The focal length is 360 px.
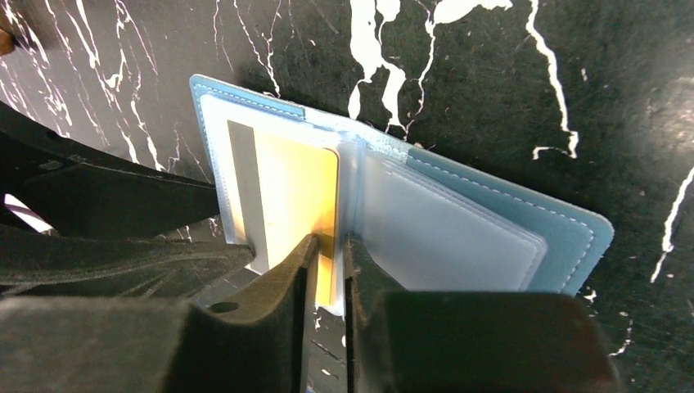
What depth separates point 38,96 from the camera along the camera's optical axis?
1.067 feet

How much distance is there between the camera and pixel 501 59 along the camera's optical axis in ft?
0.292

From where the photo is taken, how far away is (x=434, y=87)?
0.336 ft

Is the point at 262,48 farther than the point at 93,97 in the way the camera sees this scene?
No

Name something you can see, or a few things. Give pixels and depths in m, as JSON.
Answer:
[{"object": "credit card", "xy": [295, 187], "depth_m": 0.141}]

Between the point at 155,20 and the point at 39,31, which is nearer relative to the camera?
the point at 155,20

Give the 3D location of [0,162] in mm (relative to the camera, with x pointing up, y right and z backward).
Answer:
(14, -130, -131)

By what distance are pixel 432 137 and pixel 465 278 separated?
0.162ft

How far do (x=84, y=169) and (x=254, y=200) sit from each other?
7.0 centimetres

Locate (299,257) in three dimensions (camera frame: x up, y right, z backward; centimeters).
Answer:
(-1.8, -1.5, -11.3)

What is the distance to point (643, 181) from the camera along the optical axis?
0.271ft

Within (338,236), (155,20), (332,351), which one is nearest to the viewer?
(338,236)

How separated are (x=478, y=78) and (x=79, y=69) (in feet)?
0.894

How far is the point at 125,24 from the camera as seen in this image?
0.184m

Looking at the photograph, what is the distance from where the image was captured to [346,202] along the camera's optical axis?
136mm

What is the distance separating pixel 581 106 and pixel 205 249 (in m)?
0.144

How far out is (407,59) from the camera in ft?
0.340

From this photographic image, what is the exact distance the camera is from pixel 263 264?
17.9 cm
